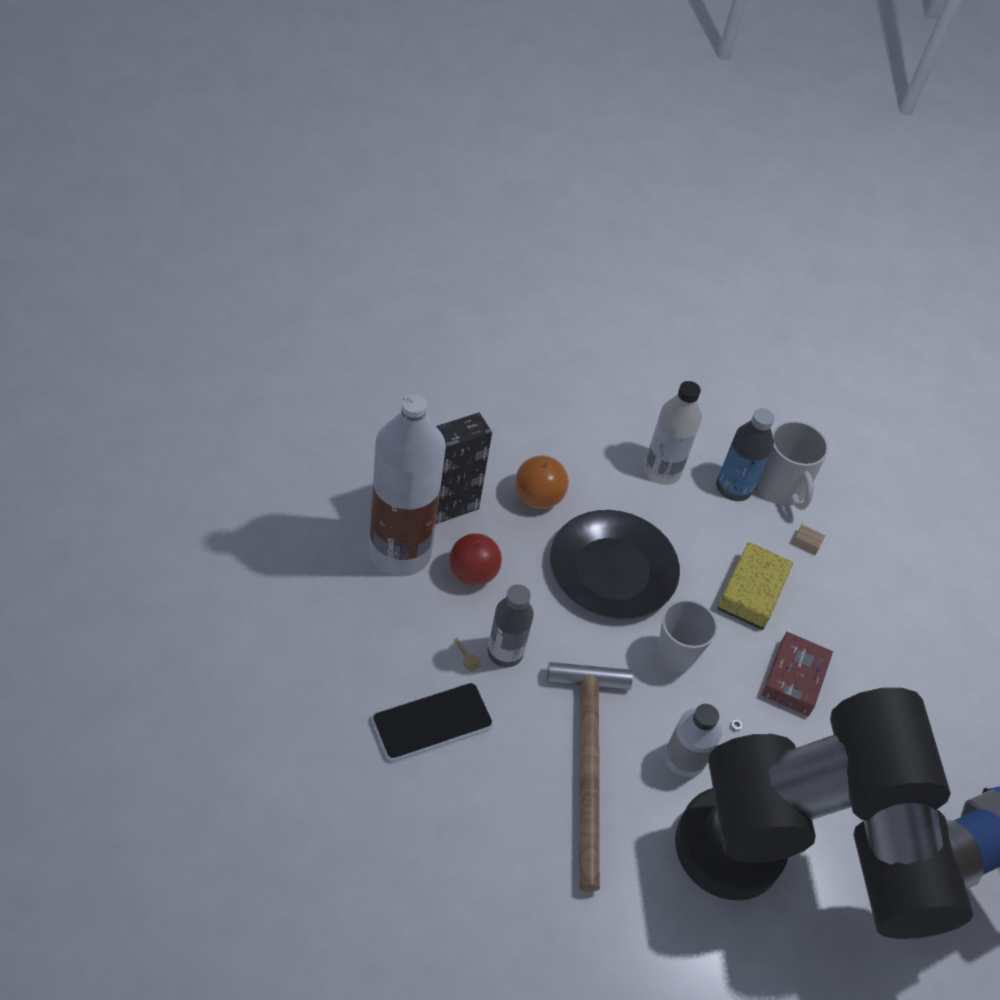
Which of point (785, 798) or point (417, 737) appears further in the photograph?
point (417, 737)

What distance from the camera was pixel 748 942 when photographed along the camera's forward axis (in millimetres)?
1538

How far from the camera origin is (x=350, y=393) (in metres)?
1.983

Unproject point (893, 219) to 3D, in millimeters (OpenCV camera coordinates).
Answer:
(722, -515, 2390)

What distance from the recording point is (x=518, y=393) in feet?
6.638

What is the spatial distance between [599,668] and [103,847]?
650 mm

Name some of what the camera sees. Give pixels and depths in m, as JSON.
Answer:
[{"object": "box", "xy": [797, 673], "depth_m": 1.739}, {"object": "block", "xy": [808, 539], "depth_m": 1.891}]

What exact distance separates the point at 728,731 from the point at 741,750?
230 mm

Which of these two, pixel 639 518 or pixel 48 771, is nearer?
pixel 48 771

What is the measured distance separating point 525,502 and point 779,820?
2.047ft

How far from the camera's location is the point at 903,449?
2.046 m

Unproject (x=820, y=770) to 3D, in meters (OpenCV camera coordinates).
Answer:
(0.350, 0.295, 1.421)

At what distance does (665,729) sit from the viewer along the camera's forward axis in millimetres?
1697

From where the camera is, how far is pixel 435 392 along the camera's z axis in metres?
2.005

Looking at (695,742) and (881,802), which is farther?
(695,742)

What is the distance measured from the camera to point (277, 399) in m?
1.959

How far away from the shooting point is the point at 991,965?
5.102 ft

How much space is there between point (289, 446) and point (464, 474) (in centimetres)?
28.9
